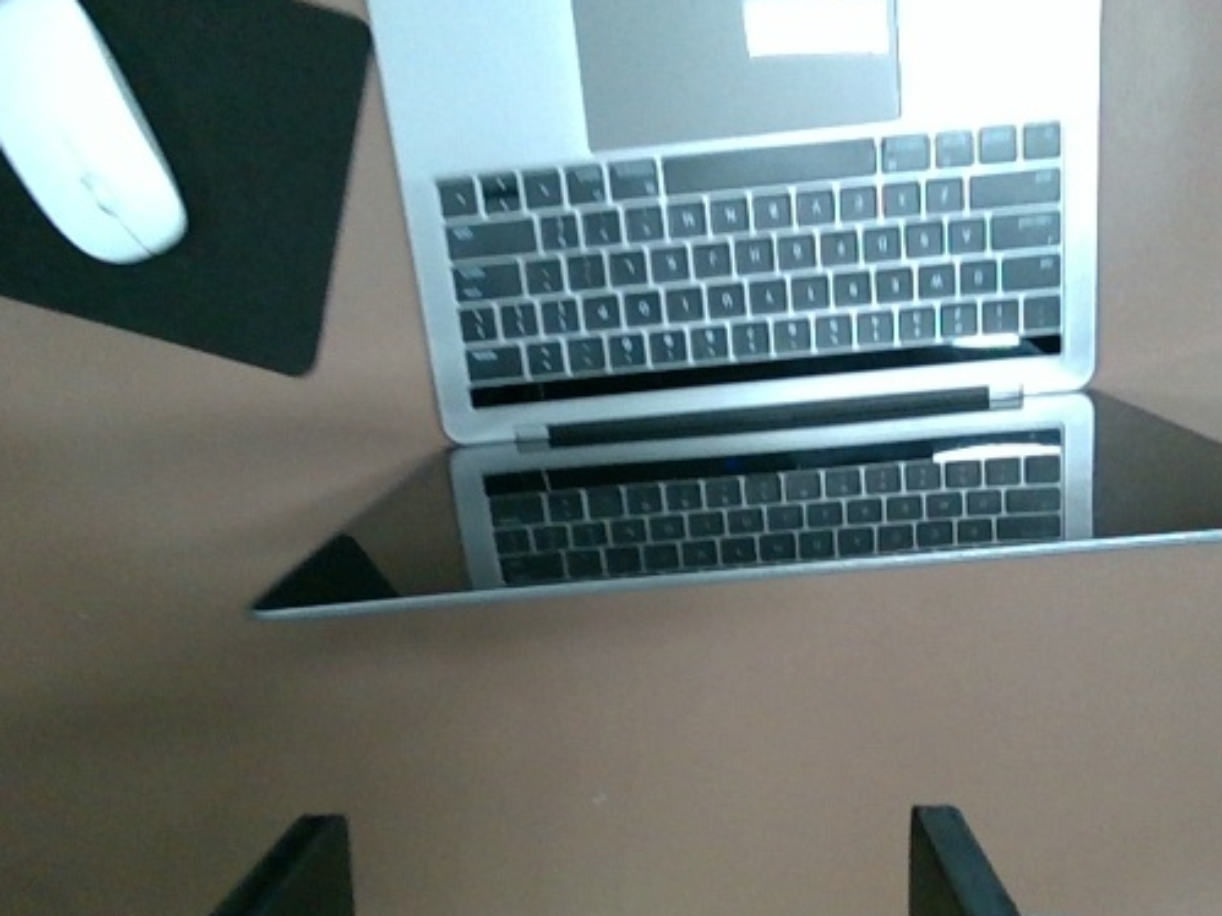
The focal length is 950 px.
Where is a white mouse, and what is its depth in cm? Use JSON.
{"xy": [47, 86], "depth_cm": 39.0}
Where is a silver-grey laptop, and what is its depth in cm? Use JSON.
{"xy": [755, 167], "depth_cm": 41.0}
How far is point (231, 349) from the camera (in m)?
0.443
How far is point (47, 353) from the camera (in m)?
0.445
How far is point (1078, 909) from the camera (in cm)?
52.3
